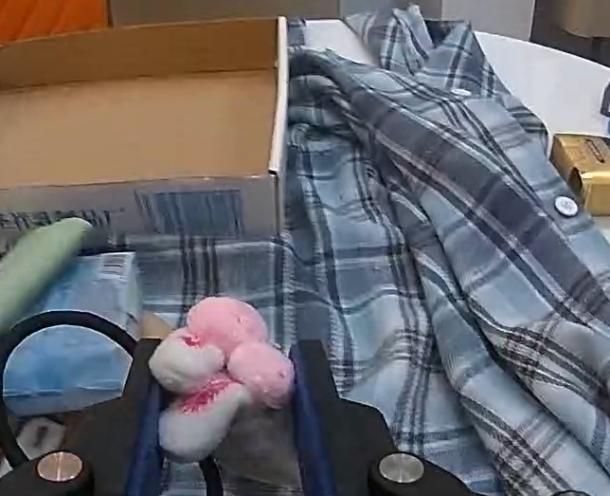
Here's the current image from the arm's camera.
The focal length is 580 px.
Could you estimate how far the cardboard box located at <134, 132> is from the camera? ~34.8 centimeters
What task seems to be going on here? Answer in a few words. Picking up a plush toy
The pink plush toy located at <219, 382> is less than 20 centimeters from camera, true? Reply YES or NO. YES
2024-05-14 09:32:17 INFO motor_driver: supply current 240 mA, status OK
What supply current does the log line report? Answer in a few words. 240 mA
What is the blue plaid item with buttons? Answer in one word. Shirt
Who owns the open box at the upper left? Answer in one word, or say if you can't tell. Unknown
How far back from the lens is the shirt located at <419, 230>? ~26.8 centimeters
For this image, determine the depth of the spot at <56, 114>. ~37.1 centimeters
